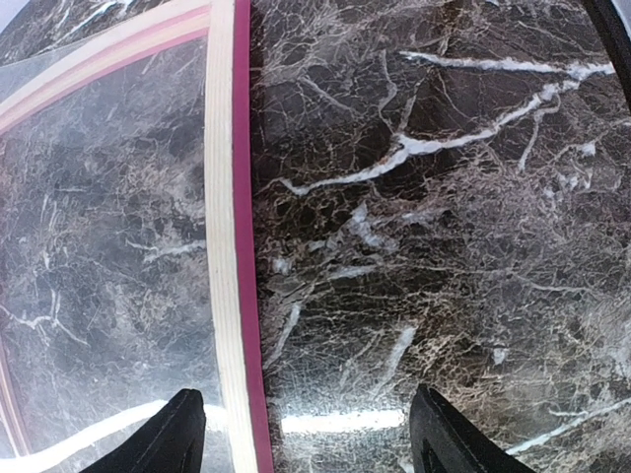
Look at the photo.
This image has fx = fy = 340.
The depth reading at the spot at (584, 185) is 11.8 cm.
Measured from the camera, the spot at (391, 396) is 14.4 cm away.
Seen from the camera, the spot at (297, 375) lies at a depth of 15.7 cm.
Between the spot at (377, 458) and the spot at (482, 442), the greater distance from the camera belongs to the spot at (377, 458).
